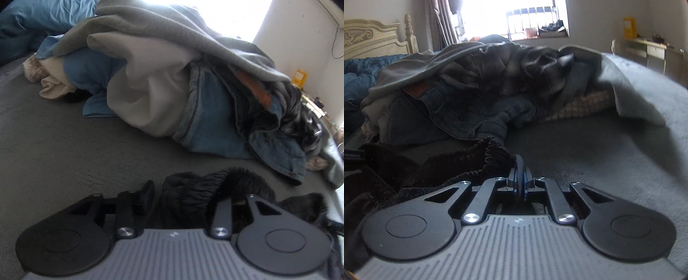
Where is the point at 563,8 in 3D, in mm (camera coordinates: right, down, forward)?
(563, -1551, 1493)

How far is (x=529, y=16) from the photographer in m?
2.06

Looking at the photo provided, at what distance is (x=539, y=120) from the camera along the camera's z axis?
28.5 cm

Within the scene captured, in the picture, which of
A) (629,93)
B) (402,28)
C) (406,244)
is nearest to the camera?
(406,244)

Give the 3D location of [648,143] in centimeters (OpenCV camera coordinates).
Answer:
(20.7, 1.8, 19.1)

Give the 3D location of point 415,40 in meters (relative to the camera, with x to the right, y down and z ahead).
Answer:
(-1.186, -1.061, 1.336)

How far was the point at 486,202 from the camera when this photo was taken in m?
0.07

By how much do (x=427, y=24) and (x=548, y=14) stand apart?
1.82 metres

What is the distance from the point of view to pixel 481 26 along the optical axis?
2.12m

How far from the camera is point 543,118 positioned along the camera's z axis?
28.7 centimetres

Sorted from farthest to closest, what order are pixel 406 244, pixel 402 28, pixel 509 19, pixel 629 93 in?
pixel 509 19 → pixel 402 28 → pixel 629 93 → pixel 406 244

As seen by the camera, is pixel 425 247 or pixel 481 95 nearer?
pixel 425 247

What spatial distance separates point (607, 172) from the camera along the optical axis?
0.556 feet

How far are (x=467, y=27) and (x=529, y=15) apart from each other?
1006 millimetres

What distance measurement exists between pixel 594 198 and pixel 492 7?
2.80 metres

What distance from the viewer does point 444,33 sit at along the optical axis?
1.54 metres

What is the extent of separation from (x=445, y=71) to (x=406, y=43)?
1664mm

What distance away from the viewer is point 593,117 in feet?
0.91

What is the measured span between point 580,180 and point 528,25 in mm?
2642

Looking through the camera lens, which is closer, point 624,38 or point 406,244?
point 406,244

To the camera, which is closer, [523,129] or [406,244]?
[406,244]

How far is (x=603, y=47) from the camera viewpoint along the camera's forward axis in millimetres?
1520

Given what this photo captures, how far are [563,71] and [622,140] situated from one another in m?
0.16
